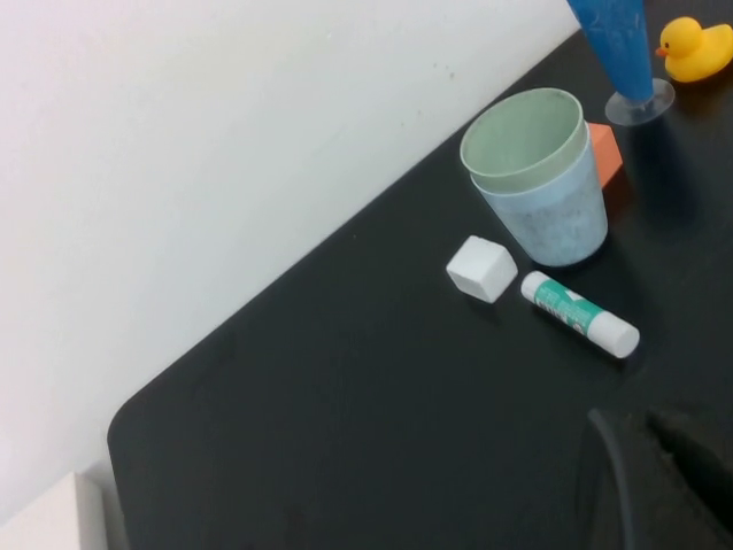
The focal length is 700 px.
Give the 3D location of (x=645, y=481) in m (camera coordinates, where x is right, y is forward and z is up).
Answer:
(0.035, 0.088, -0.026)

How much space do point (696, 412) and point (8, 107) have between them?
478 millimetres

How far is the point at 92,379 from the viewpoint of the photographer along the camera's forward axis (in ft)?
2.04

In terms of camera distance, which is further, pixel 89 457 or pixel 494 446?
pixel 89 457

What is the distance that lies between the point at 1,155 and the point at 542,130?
37.7 centimetres

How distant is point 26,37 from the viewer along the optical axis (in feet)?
1.55

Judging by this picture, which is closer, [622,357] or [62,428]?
[622,357]

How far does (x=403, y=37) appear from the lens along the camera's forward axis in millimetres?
611

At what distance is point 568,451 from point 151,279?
1.229 feet

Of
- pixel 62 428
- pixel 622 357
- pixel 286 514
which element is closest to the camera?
pixel 622 357

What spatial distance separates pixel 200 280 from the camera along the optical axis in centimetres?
62.8

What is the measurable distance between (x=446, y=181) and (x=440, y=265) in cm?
10.6

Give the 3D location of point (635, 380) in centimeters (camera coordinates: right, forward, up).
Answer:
(15.8, 41.1, -6.2)

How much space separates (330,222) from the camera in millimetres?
666

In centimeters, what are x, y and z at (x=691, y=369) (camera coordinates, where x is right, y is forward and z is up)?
(18.4, 39.9, -5.4)

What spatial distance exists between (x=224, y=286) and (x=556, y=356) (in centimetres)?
32.0

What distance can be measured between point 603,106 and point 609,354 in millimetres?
255

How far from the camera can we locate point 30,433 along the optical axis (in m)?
0.62

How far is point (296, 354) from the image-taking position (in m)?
0.58

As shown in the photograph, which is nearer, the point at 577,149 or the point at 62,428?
the point at 577,149

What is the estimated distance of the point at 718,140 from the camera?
0.50 metres

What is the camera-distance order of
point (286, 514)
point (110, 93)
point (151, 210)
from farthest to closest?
point (151, 210)
point (110, 93)
point (286, 514)

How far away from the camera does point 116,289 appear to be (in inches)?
23.34
